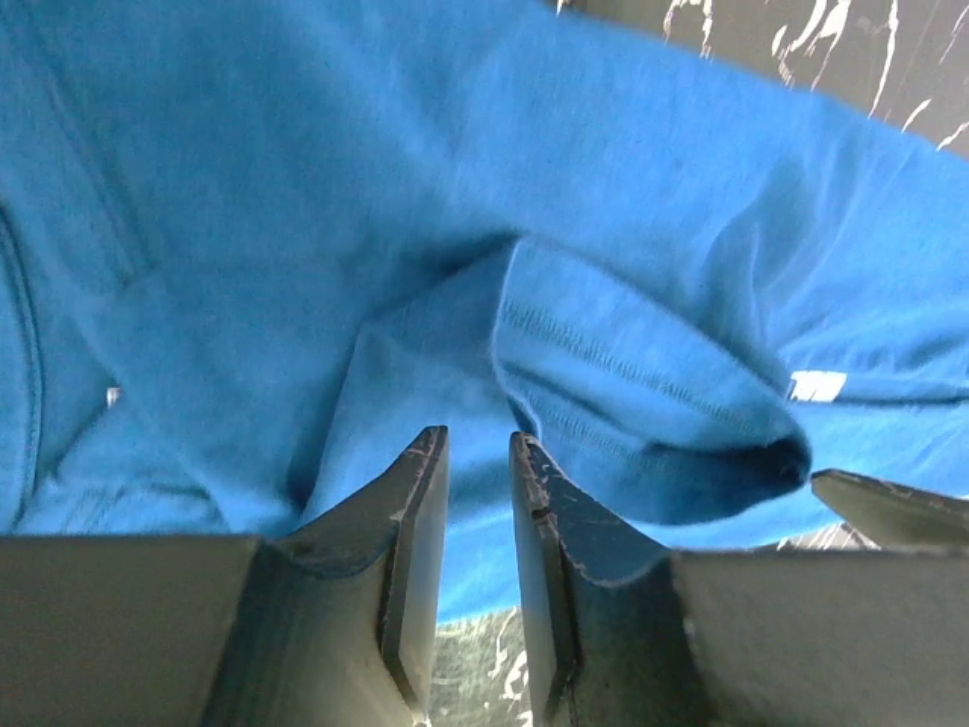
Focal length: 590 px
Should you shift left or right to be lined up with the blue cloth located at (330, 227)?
left
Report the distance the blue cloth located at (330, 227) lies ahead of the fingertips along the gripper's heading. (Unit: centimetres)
2.2
